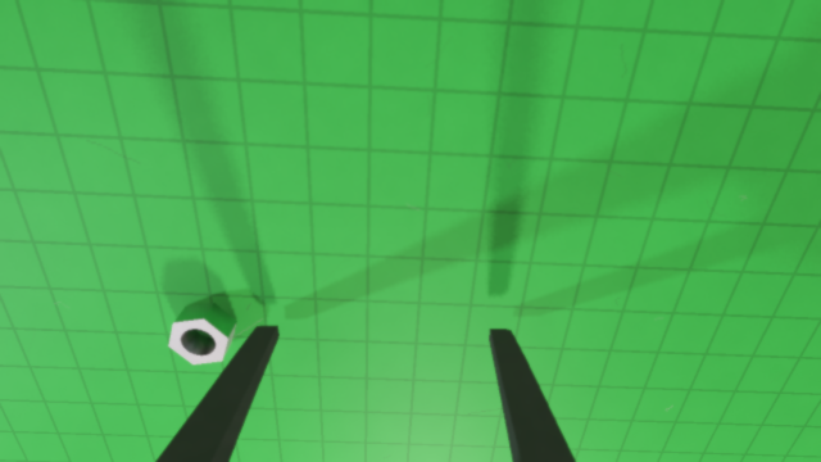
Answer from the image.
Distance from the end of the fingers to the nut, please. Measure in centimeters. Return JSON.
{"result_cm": 5.8}

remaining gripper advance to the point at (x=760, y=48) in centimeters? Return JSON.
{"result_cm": 0.6}

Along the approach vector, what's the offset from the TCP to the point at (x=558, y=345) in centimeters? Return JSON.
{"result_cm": 0.7}

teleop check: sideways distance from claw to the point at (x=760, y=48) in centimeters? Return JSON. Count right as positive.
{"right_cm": 9.1}

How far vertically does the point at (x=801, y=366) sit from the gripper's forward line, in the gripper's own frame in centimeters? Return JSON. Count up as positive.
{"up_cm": -1.9}

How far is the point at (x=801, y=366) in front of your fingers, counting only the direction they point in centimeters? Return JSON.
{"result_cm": 0.9}

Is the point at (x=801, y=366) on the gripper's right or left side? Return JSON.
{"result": "right"}

